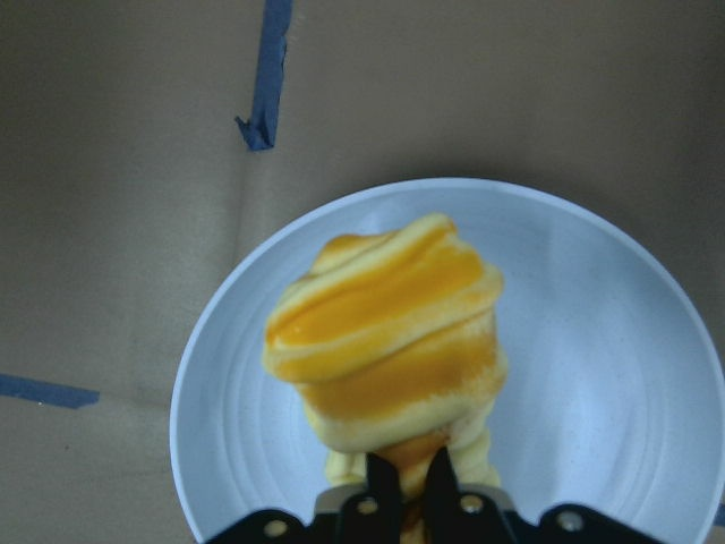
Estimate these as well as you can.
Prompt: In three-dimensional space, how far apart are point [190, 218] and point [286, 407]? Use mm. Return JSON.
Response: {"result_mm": 87}

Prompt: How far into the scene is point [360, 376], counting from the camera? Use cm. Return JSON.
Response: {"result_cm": 12.6}

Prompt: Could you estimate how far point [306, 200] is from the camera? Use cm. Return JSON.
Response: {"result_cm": 20.3}

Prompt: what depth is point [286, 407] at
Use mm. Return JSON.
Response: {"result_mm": 221}

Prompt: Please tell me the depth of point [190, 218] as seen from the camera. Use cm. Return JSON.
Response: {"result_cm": 20.8}

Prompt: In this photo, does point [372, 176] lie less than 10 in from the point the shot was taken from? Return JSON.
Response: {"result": true}

